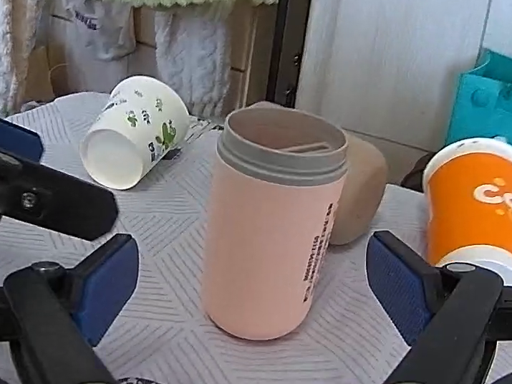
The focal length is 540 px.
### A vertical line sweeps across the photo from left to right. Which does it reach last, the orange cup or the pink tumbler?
The orange cup.

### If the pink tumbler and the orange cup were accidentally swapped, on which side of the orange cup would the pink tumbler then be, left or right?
Right.

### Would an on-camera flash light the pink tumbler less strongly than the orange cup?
No.

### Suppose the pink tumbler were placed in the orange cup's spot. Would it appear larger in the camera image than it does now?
No.

